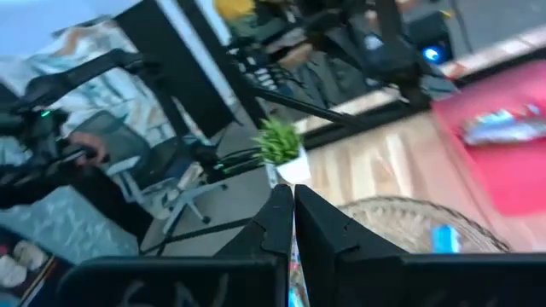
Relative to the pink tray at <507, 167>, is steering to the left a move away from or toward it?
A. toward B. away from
B
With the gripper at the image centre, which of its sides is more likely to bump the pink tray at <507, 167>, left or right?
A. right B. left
A
